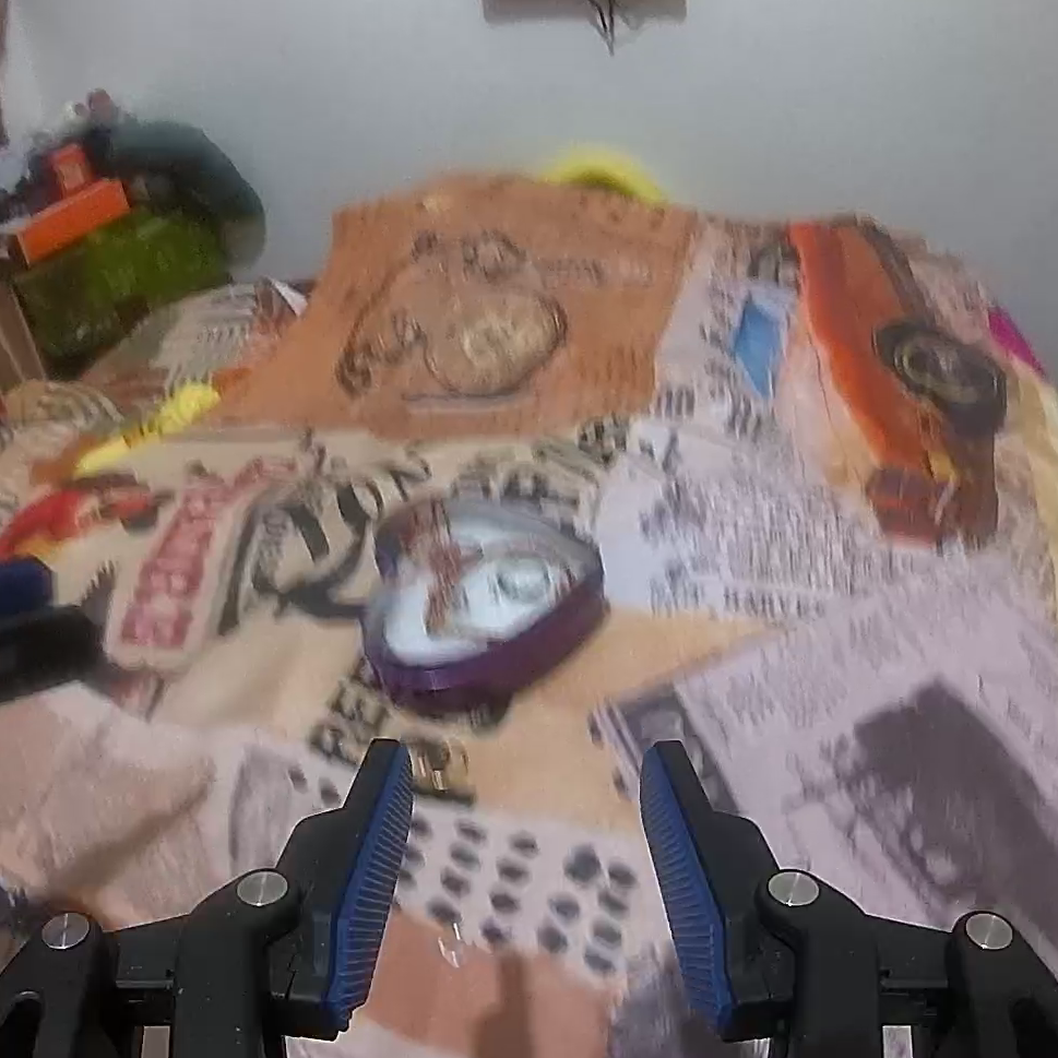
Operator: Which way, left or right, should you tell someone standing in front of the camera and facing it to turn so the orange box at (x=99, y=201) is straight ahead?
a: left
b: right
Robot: b
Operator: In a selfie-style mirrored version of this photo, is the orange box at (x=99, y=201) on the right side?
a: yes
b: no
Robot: a
